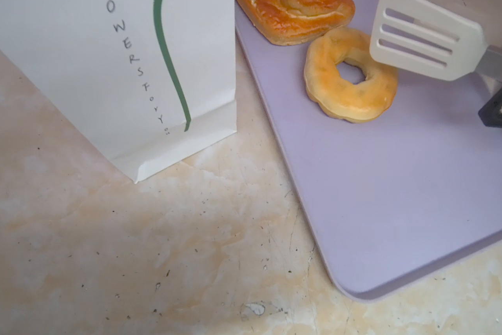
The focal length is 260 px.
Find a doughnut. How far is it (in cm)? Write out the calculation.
Position in the image: (356, 103)
Endpoints: (316, 38), (379, 115)
Size in pixels = √((379 − 316)² + (115 − 38)²) = 99 px
Physical size ≈ 10.1 cm
Depth = focal length × physical size / size in pixels = 260 × 10.1 / 99 = 26.5 cm
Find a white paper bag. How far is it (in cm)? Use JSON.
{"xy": [79, 30], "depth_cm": 11.7}
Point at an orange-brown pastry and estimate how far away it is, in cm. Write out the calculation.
Position in the image: (293, 7)
Endpoints: (243, 10), (354, 10)
Size in pixels = 354 − 243 = 111 px
Physical size ≈ 12.6 cm
Depth = focal length × physical size / size in pixels = 260 × 12.6 / 111 = 29.5 cm
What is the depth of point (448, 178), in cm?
28.6
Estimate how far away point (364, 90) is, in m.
0.269
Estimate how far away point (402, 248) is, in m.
0.257
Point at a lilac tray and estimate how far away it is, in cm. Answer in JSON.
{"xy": [416, 186], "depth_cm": 27.8}
